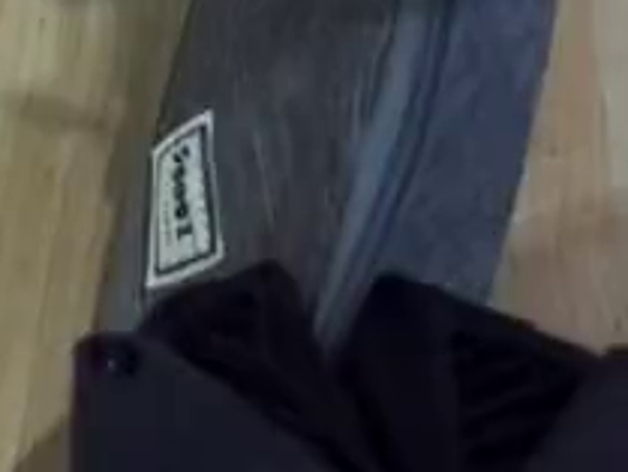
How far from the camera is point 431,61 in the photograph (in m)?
0.198

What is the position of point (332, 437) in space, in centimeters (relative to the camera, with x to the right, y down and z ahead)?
(0.2, 2.3, 13.2)

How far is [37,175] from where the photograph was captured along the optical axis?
275 millimetres

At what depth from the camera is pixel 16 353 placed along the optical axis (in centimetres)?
24.9

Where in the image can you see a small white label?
(181, 199)

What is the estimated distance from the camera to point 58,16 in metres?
0.303

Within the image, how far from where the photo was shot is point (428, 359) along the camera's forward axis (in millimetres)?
148

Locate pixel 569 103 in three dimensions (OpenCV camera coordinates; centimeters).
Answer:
(7.3, -4.0, 35.4)

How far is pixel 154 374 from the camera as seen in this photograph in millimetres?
136

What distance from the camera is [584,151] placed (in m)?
0.346

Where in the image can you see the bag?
(362, 82)

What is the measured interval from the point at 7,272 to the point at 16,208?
0.018m

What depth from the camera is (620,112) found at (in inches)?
14.13
